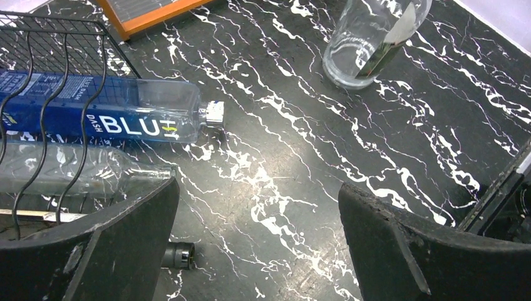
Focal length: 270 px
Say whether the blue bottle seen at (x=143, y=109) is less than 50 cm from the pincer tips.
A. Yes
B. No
A
